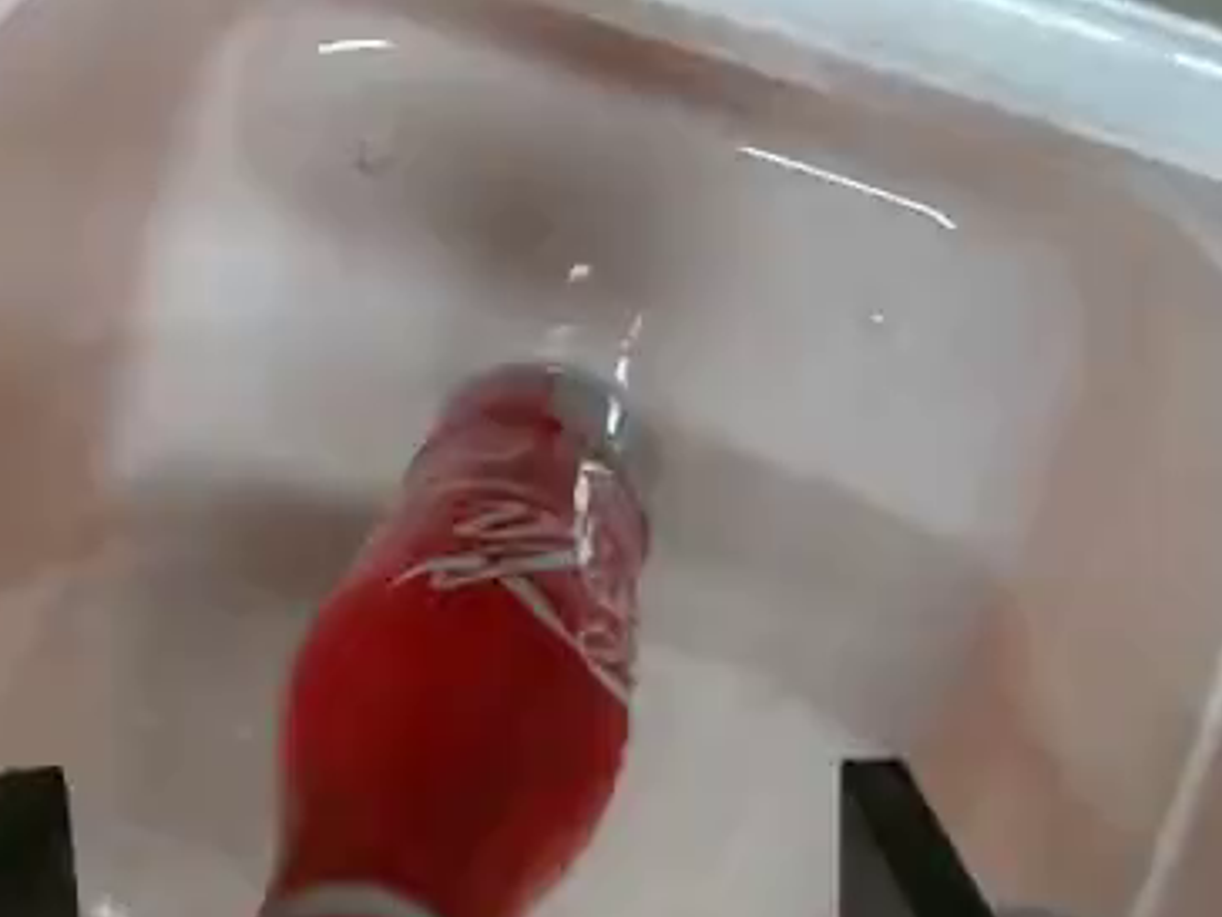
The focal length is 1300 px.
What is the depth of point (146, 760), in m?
0.329
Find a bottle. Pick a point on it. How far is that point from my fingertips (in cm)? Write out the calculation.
Where the fingertips would meet: pixel (466, 770), depth ~ 15.6 cm
Bottle: pixel (454, 727), depth ~ 16.7 cm
Forward = object depth - fingertip depth = 16.7 - 15.6 = 1.1 cm
Right of the fingertips ~ -0.2 cm
Down from the fingertips ~ -0.2 cm
Straight-line distance = sqrt(forward**2 + right**2 + down**2) = sqrt(1.1**2 + (-0.2)**2 + (-0.2)**2) = 1.1 cm
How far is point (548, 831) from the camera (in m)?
0.166
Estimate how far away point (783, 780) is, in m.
0.310
